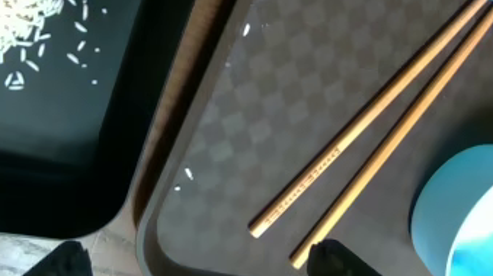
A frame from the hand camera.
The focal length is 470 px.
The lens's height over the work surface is 227 millimetres.
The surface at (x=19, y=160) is 0 millimetres above the work surface.
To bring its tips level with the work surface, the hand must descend 152 millimetres.
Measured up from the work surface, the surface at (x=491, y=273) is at 29 millimetres.
